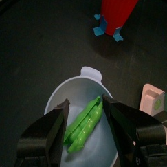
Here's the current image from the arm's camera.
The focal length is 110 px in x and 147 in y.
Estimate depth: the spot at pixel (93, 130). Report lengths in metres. Around 0.194 metres.
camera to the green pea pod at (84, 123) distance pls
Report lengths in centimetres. Around 17.2 centimetres.
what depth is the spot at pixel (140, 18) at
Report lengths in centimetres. Around 34.1 centimetres.
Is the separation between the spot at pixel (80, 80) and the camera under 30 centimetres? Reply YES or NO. YES.
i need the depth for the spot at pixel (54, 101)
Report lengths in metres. Around 0.168 metres.
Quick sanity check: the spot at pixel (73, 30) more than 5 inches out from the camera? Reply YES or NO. YES.
